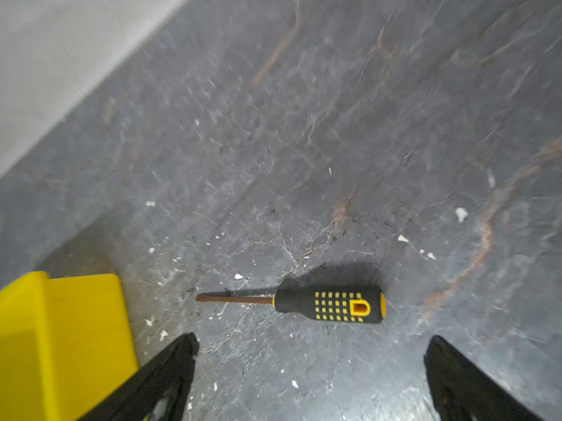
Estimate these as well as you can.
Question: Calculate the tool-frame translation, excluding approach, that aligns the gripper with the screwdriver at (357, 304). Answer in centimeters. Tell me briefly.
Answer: Shift 3.5 centimeters to the right and 5.3 centimeters down.

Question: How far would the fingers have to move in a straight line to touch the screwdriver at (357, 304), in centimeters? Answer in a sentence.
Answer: The gap between the jaw tips and the screwdriver at (357, 304) is about 9.3 centimeters.

